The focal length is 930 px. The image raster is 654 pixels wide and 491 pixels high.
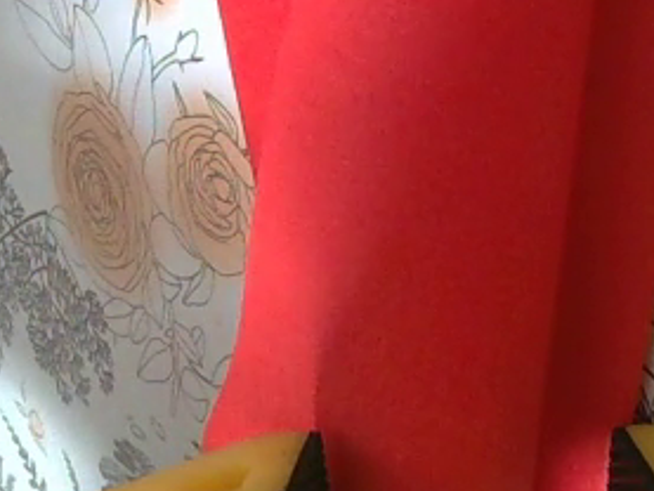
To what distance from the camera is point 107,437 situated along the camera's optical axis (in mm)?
212

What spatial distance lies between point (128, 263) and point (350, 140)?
10.1cm

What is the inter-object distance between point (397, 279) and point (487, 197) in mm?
12

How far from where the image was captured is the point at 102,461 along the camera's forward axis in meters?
0.218

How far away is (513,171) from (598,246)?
11 mm

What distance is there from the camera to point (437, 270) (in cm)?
8.7

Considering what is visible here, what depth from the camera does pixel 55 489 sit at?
25.1 cm

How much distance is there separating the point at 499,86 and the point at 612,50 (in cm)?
1.1

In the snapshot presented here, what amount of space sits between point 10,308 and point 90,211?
0.066 m

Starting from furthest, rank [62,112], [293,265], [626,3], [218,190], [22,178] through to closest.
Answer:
[22,178], [62,112], [218,190], [293,265], [626,3]

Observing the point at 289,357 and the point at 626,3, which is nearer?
the point at 626,3

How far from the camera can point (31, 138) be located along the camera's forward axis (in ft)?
0.659

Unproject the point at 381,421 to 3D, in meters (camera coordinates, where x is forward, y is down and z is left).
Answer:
(0.095, 0.017, -0.006)

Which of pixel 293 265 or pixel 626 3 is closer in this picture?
pixel 626 3

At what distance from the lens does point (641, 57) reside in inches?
2.99

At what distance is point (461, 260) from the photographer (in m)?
0.086

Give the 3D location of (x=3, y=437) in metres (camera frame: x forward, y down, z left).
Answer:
(0.276, 0.051, 0.087)

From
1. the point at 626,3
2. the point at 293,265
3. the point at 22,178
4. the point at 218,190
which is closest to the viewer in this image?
the point at 626,3

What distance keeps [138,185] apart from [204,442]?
45mm

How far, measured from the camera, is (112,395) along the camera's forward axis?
8.02 inches

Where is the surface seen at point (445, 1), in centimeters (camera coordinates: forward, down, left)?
(7.7, -2.1, -1.0)

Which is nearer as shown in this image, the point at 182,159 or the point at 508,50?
the point at 508,50

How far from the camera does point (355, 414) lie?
97mm
